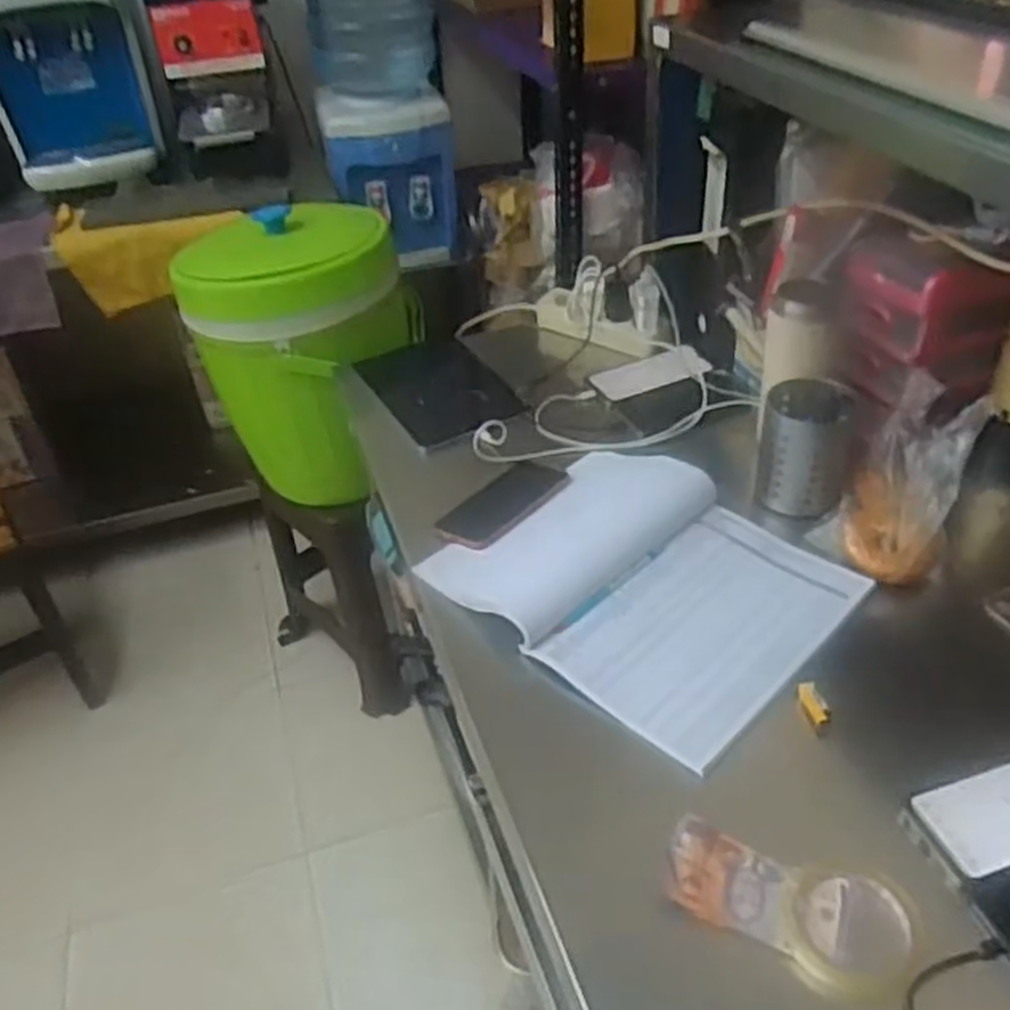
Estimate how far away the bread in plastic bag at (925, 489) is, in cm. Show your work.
Edges: (936, 379), (863, 573)
Physical span parallel to the image plane ≈ 20.9 cm
Span in the image = √((936 − 863)² + (573 − 379)²) = 207 px
Focal length ≈ 910 px
Depth = focal length × physical span / span in the image = 910 × 20.9 / 207 = 91.9 cm
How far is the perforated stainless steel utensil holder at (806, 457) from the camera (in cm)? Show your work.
Edges: (806, 378), (806, 519)
Physical span parallel to the image plane ≈ 15.3 cm
Span in the image = 519 − 378 = 141 px
Depth = focal length × physical span / span in the image = 910 × 15.3 / 141 = 98.7 cm
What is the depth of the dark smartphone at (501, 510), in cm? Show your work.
Edges: (449, 541), (550, 466)
Physical span parallel to the image plane ≈ 14.5 cm
Span in the image = √((550 − 449)² + (541 − 466)²) = 126 px
Depth = focal length × physical span / span in the image = 910 × 14.5 / 126 = 104.7 cm
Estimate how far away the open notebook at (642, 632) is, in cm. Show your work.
Edges: (441, 547), (724, 752)
Physical span parallel to the image plane ≈ 35.4 cm
Span in the image = √((724 − 441)² + (752 − 547)²) = 349 px
Depth = focal length × physical span / span in the image = 910 × 35.4 / 349 = 92.3 cm
